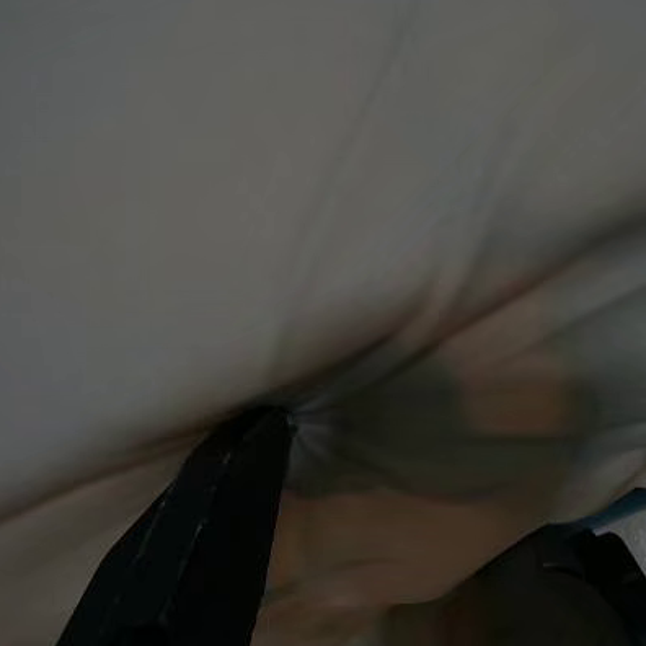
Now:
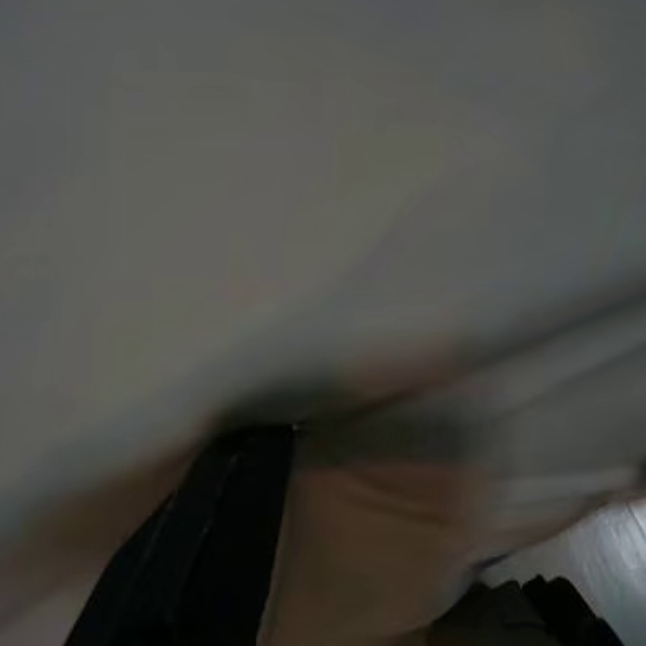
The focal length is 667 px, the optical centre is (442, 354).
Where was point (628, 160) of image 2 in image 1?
out of view
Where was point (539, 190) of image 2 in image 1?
out of view
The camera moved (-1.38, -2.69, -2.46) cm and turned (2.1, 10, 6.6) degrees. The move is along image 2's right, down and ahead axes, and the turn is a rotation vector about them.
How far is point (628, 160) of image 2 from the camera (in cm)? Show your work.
Match in image 1: out of view, so can't triangulate
Estimated depth ≈ 9.3 cm
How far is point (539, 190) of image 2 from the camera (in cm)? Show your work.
Match in image 1: out of view, so can't triangulate
Estimated depth ≈ 9.2 cm
